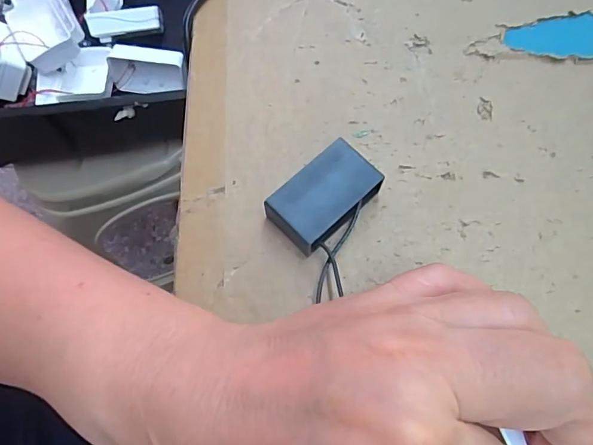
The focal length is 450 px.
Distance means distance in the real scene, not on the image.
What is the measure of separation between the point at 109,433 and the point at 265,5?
0.757 feet

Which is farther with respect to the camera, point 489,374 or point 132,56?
point 132,56

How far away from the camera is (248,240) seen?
20.7cm

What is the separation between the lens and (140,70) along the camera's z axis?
548 mm

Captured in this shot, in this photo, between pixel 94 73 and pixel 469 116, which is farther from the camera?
pixel 94 73

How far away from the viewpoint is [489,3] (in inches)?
10.21

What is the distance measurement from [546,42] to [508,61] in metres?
0.026

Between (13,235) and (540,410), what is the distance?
18.8 centimetres

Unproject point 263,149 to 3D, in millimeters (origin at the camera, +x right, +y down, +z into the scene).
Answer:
(-17, -37, 224)

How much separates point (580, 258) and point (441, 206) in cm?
6.5

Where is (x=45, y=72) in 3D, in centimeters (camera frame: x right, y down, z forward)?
(-29.1, -17.4, 51.8)

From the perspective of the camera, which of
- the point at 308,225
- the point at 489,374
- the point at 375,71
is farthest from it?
the point at 375,71

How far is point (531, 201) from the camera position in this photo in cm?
21.2

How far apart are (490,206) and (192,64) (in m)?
0.172

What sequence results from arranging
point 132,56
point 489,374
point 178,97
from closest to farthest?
1. point 489,374
2. point 178,97
3. point 132,56

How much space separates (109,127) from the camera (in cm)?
49.5

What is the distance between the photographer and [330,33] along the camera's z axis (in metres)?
0.252

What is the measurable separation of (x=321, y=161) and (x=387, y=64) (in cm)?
8.1

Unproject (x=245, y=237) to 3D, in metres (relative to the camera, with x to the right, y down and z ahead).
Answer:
(-0.023, 0.007, 0.208)

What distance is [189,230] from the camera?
0.209 metres

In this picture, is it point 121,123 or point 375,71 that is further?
point 121,123

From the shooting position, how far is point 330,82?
0.240 meters

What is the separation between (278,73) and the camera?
0.794ft
